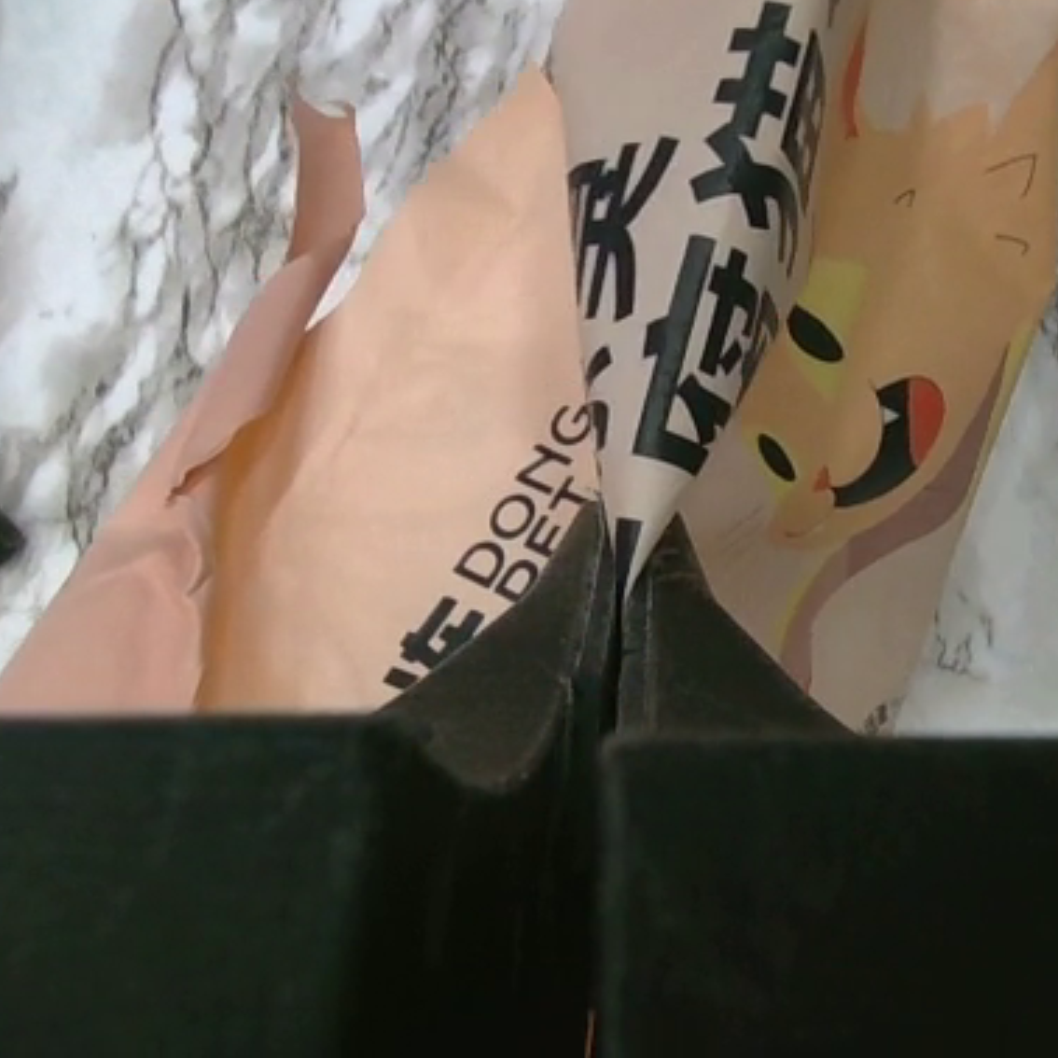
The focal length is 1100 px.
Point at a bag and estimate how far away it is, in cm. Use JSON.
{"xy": [782, 174], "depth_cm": 12.4}
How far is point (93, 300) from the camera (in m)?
0.320
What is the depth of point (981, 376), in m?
0.197
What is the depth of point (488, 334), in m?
0.177
